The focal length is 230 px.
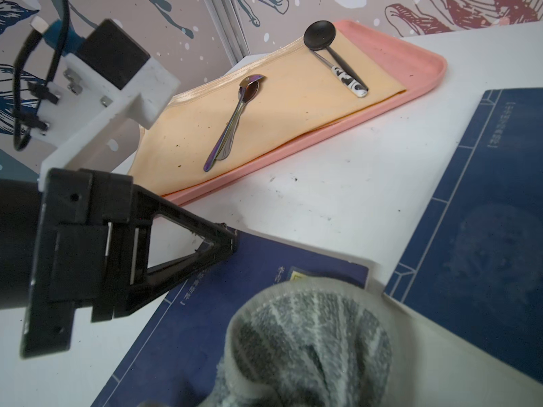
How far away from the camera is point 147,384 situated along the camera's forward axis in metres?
0.129

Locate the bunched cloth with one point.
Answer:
(309,346)

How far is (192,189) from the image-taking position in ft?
0.766

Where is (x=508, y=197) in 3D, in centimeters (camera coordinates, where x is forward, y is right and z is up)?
(12.9, 12.8, 0.3)

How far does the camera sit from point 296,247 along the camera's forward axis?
147mm

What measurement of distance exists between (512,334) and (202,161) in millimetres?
266

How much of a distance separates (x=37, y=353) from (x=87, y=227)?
4.5 centimetres

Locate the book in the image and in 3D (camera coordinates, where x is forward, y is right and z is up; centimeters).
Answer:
(221, 317), at (13.8, -3.1, -6.7)

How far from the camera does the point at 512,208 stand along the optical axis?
4.90 inches

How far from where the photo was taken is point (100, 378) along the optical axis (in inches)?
5.72

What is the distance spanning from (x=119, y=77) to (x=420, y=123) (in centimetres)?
21.3

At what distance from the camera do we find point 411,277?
0.119 meters

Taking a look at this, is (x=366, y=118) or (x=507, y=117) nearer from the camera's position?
(x=507, y=117)

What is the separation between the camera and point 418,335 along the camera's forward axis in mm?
107

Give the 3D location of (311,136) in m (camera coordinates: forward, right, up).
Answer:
(0.221, 0.038, 0.058)

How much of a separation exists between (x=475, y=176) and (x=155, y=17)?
57.4 cm

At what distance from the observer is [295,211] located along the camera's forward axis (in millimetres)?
181

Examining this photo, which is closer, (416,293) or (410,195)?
(416,293)

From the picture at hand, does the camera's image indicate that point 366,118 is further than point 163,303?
Yes
